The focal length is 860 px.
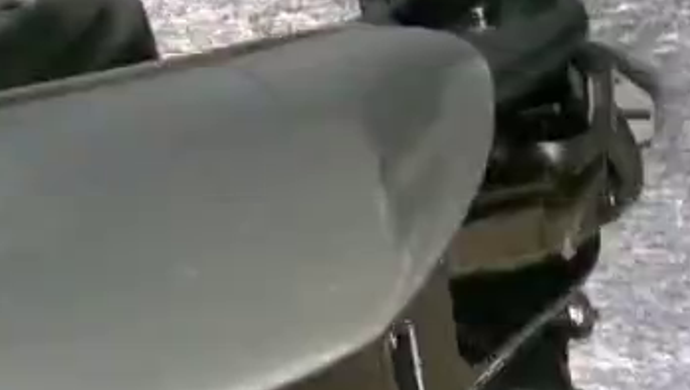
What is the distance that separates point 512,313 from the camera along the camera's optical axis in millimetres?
257

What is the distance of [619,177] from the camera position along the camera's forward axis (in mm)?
267

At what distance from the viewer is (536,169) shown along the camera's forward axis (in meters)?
0.25

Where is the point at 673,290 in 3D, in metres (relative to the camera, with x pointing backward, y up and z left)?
(-0.744, -0.072, -0.247)

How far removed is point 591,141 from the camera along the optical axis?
25.2 cm

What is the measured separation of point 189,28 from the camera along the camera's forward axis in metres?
0.78

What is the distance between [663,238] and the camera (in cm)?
72.3

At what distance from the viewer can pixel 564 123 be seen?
0.25m

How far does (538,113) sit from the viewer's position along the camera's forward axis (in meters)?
0.25

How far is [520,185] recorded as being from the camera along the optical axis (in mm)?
244
